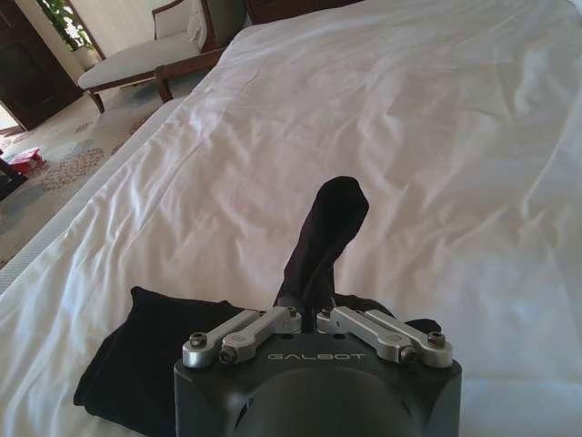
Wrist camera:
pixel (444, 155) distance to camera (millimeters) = 564
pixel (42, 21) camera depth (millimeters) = 4351
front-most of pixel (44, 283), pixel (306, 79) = pixel (44, 283)
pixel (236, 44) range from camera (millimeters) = 1468
